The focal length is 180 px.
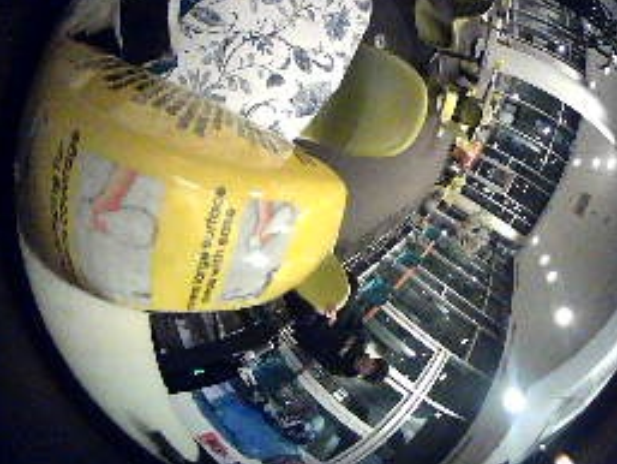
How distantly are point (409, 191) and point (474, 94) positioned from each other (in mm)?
2376

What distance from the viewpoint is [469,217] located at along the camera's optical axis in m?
4.029

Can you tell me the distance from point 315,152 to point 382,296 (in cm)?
236.4

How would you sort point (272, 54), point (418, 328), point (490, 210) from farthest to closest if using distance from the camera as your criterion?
point (490, 210) → point (418, 328) → point (272, 54)

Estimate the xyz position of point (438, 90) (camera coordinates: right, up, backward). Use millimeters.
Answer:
(1779, 1920, -1565)

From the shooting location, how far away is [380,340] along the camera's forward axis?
3416 mm

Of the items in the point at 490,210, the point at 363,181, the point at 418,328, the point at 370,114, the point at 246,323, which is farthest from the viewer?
the point at 490,210

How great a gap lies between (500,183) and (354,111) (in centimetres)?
629.9

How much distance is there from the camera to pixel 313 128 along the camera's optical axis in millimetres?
744

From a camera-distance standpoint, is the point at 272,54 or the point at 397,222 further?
the point at 397,222

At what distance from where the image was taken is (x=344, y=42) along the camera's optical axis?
257 mm

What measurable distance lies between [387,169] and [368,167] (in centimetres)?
46.8

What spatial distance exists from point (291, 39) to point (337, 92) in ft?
1.509

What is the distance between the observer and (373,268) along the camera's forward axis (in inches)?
134.39

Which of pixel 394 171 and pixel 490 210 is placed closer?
pixel 394 171

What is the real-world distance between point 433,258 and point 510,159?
4087 mm

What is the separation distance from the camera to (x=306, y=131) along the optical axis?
762 millimetres

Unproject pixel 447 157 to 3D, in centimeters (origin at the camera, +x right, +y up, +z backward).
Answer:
(365.5, 181.5, -355.8)

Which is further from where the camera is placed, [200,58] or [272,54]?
[272,54]

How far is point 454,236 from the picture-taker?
4.003 meters

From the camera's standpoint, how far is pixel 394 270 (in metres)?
3.449

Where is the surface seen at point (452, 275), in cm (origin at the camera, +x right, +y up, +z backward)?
(332.4, -124.6, -351.0)

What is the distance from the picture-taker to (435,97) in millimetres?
1693
